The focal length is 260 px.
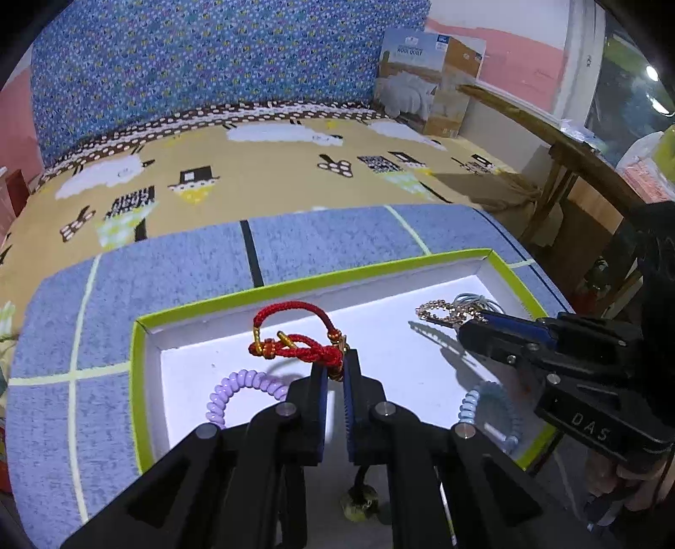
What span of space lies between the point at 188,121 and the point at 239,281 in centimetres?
94.6

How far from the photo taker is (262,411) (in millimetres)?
77

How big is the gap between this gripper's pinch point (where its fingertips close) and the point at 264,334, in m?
0.049

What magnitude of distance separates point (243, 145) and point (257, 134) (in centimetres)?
11.4

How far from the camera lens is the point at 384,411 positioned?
0.076m

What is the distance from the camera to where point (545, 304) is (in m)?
0.217

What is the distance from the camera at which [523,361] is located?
0.095m

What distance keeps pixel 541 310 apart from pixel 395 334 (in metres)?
0.132

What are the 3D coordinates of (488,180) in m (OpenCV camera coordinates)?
(0.475, -0.339, 0.644)

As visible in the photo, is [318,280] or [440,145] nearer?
[318,280]

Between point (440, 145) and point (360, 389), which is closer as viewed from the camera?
point (360, 389)

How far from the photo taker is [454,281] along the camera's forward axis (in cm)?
21.2

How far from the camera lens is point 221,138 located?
59.4 centimetres

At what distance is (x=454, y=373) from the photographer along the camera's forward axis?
0.502 ft

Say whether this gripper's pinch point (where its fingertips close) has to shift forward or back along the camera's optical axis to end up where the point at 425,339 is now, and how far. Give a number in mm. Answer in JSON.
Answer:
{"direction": "forward", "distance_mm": 38}

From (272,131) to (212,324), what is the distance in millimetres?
738

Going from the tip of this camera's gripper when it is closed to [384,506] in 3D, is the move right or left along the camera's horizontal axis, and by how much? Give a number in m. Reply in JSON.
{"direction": "right", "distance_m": 0.025}

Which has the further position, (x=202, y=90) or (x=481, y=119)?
(x=481, y=119)

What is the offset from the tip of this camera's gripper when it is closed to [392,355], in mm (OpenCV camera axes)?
(37, 6, 26)

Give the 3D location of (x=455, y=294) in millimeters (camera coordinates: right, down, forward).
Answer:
(103, 3, 202)

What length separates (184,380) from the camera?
125mm

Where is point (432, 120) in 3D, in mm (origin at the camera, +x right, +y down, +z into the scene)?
(432, -740, 899)

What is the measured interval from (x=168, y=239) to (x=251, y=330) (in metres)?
0.128

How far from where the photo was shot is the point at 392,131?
85.8 cm

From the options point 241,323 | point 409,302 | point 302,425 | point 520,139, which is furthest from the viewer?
point 520,139

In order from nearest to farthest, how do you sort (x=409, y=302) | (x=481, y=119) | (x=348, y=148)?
(x=409, y=302) < (x=348, y=148) < (x=481, y=119)

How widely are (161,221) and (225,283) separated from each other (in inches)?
9.42
